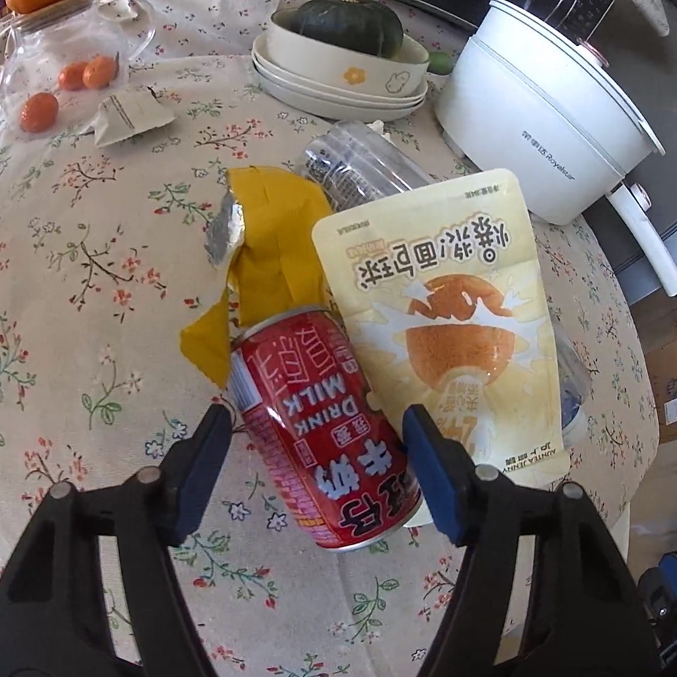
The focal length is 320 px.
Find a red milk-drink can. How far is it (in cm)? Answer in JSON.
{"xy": [334, 454], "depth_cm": 9.5}
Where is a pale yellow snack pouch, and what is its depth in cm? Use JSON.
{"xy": [432, 272], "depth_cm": 12.5}
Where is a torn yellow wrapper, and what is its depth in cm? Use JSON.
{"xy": [275, 272], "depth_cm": 14.7}
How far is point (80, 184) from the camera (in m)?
0.160
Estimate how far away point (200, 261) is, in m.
0.163
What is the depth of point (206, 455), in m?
0.087
